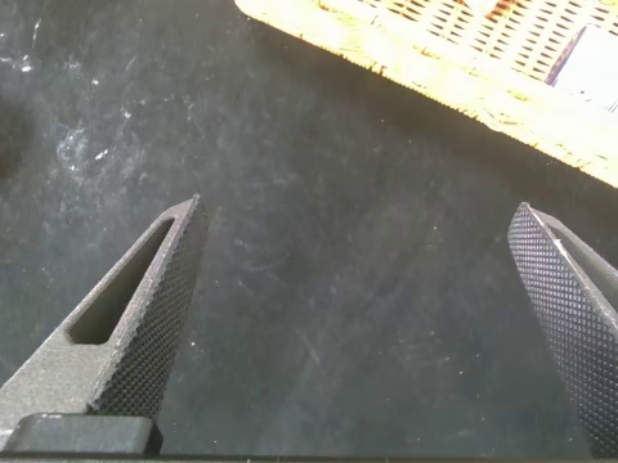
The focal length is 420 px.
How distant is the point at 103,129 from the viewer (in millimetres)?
325

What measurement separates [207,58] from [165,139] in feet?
0.22

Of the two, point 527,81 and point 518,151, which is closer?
point 527,81

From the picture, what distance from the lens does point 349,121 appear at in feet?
0.94

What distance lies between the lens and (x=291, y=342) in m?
0.28

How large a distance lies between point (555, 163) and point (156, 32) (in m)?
0.30

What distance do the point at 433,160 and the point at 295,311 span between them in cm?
13.6

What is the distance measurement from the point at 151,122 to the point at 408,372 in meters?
0.26

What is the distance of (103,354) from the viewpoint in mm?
78

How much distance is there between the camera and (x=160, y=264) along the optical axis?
10.1 centimetres

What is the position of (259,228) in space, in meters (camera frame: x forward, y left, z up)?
(0.293, 0.034, 0.002)

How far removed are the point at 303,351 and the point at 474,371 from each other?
11.0 cm

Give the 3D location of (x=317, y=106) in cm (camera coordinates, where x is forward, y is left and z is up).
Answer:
(29.1, -0.6, 8.7)

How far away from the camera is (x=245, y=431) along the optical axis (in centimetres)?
28.4

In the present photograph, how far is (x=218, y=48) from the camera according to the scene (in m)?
0.31

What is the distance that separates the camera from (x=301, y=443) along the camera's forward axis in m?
0.28

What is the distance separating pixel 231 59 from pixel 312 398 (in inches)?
9.66

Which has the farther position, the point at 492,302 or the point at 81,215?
the point at 81,215

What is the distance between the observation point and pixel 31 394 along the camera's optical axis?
2.80 inches

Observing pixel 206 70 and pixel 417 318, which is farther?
pixel 206 70

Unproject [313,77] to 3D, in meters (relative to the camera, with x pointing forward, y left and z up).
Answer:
(0.294, -0.003, 0.108)

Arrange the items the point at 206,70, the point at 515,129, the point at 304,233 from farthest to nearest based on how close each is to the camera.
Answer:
1. the point at 206,70
2. the point at 304,233
3. the point at 515,129

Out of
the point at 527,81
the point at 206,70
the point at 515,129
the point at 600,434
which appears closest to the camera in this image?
the point at 600,434
